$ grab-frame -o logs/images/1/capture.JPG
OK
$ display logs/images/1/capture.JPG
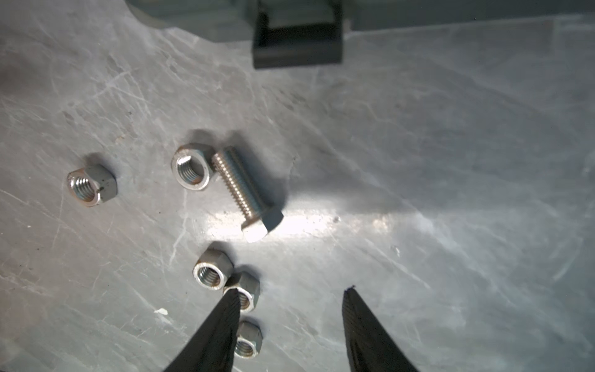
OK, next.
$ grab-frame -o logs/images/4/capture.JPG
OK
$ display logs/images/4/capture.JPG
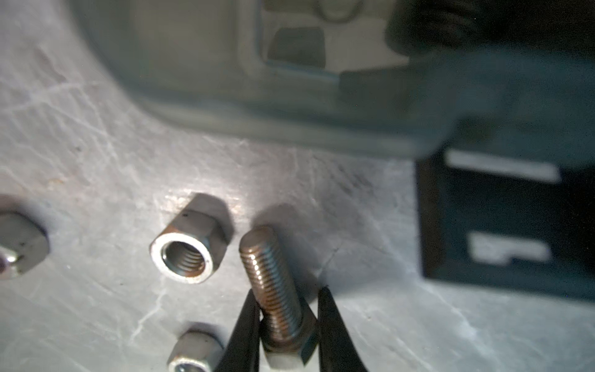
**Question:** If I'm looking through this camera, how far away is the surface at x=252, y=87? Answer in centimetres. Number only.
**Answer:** 7

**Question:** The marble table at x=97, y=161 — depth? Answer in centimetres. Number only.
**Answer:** 8

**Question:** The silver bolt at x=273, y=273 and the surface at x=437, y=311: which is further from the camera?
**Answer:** surface at x=437, y=311

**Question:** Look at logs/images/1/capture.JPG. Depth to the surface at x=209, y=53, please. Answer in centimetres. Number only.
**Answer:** 11

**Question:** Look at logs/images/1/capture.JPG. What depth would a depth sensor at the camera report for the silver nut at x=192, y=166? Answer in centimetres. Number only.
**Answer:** 13

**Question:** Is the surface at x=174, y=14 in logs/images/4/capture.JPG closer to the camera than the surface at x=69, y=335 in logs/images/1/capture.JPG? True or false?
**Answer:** True.

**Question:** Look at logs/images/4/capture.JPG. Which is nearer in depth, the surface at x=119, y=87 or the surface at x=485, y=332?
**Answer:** surface at x=119, y=87

